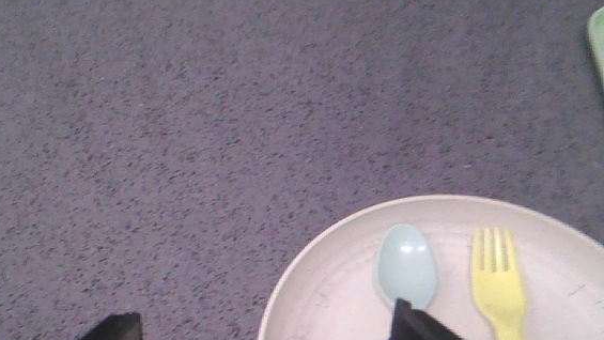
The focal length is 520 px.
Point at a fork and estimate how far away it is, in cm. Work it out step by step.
Location: (495, 276)
Opposite edges: (481, 309), (526, 299)
Size in pixels = sqrt((526 - 481)^2 + (309 - 299)^2) = 46 px
Actual size: about 2.4 cm
Distance from the camera = focal length * actual size / size in pixels = 520 * 2.4 / 46 = 27.1 cm
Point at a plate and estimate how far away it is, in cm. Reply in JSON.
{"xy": [324, 329], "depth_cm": 28.7}
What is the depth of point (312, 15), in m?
0.438
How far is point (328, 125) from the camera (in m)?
0.368
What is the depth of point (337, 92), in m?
0.385
